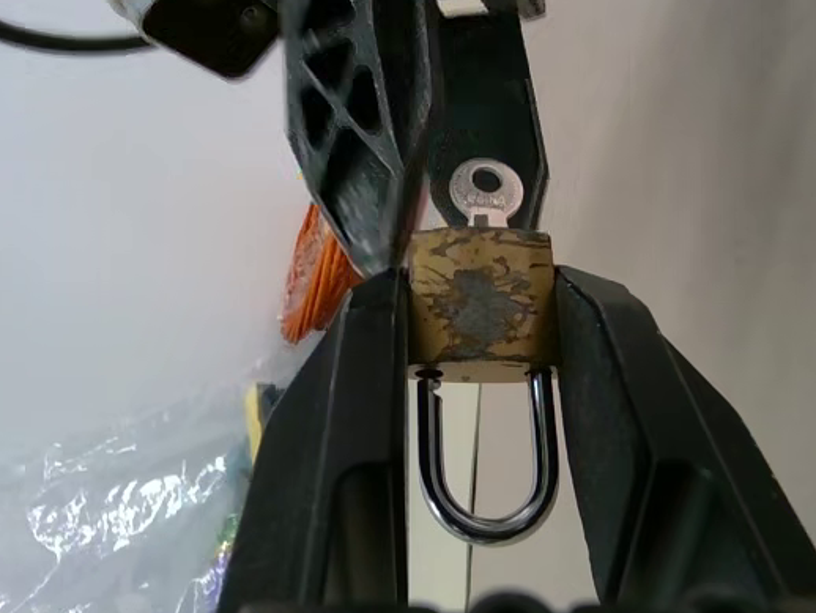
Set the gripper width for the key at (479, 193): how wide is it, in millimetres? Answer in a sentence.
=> To fit around the key at (479, 193), the fingers should spread 14 mm.
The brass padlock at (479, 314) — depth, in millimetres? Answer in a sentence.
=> Looking through the camera, the brass padlock at (479, 314) is about 91 mm away.
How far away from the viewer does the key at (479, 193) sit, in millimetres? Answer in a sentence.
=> Seen from the camera, the key at (479, 193) lies at a depth of 116 mm.
